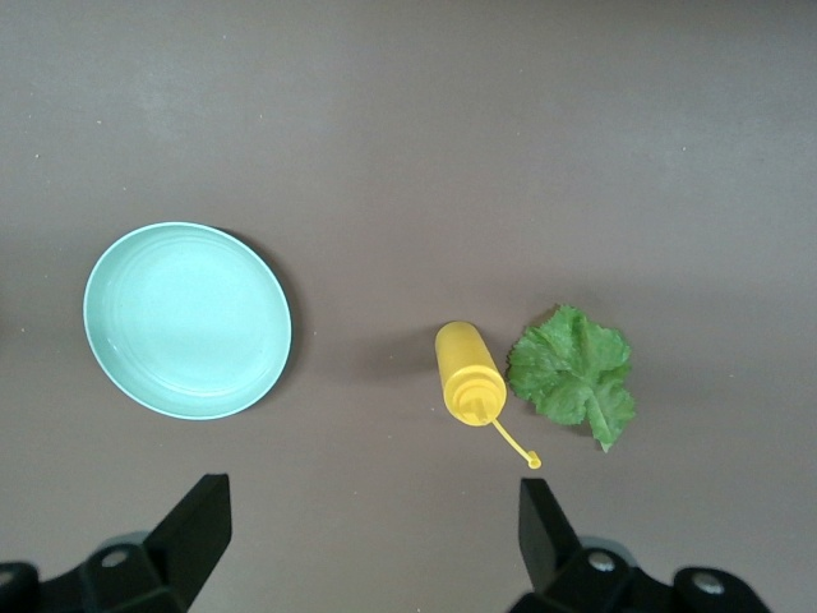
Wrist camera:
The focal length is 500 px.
Would the horizontal pixel coordinate of the centre be larger than that of the green lettuce leaf? no
Gripper shoves the green lettuce leaf sideways, camera view: which way does it go, left or right? right
If a crop mistakenly cut the mint-green plate at (188,325) out of the photo, which half was kept, right or left? right
